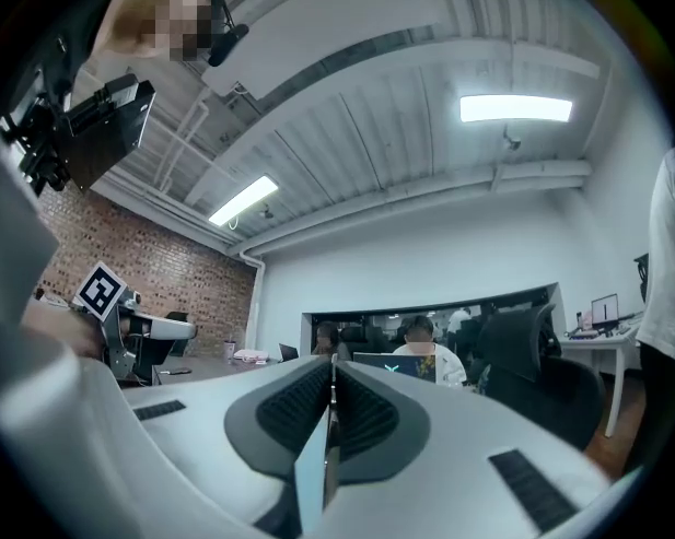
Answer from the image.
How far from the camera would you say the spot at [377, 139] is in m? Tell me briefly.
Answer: Estimated at 1.39 meters.
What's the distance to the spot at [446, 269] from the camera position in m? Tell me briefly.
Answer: Estimated at 1.67 meters.
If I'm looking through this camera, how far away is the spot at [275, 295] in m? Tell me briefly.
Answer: 2.59 meters.
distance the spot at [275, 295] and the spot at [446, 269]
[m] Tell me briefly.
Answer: Roughly 2.47 meters.
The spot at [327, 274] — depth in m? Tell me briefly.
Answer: 2.32 meters.
